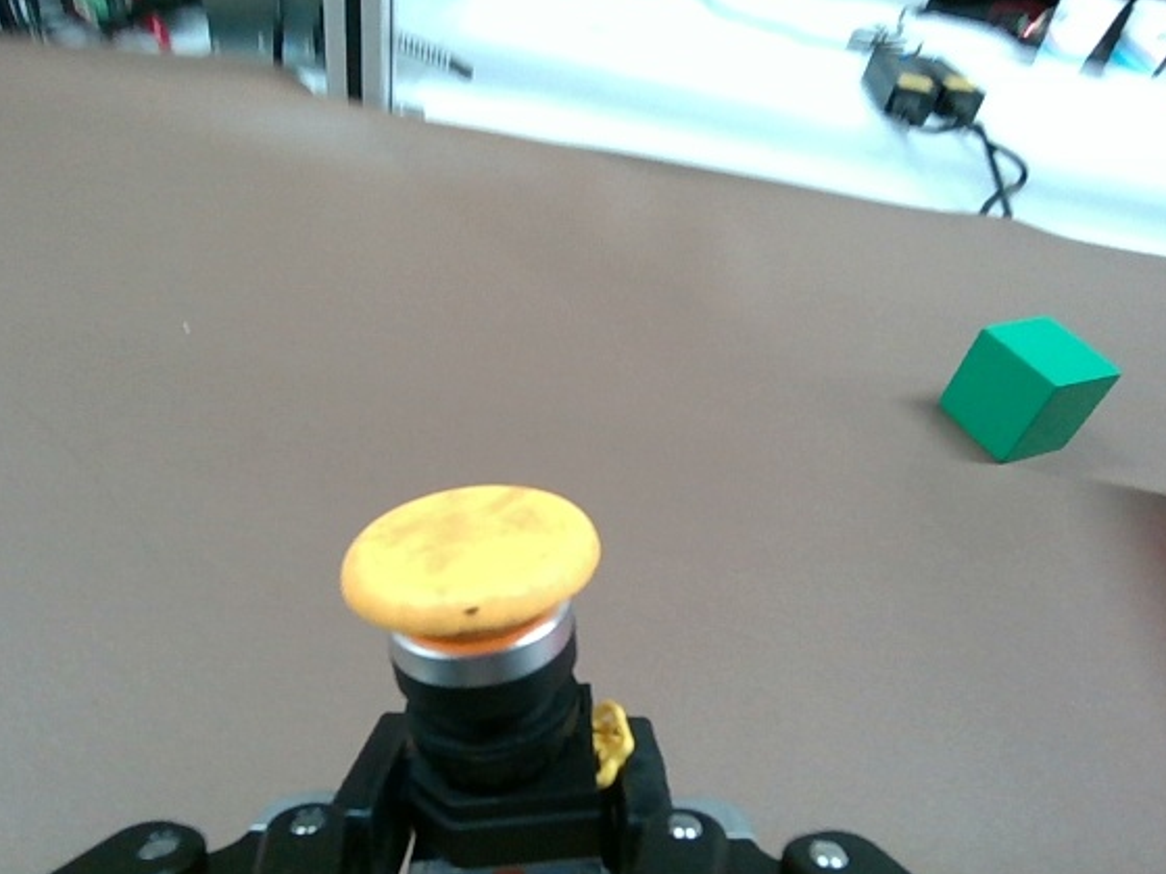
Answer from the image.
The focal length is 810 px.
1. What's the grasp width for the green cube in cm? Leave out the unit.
6.7
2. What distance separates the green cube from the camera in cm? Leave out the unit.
37.6
